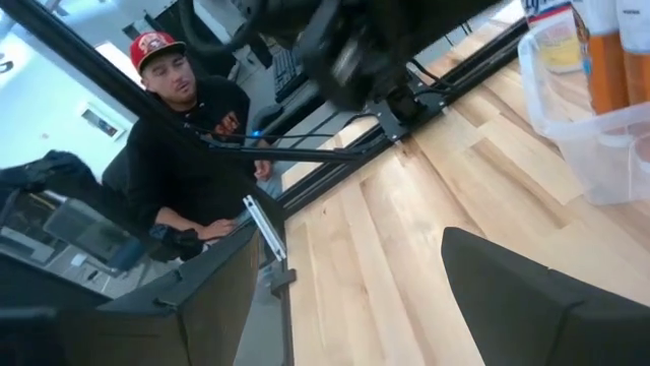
[request] From where this photo was taken, how far away is pixel (484, 67)? In cm, please. Leave out the unit.
[reply] 61.9
[request] How far away does pixel (484, 339) sit from the point where this was shot? In cm, please. Leave out the unit.
[reply] 8.4
[request] the depth at pixel (368, 293)? In cm, please. Leave out the unit.
[reply] 49.1
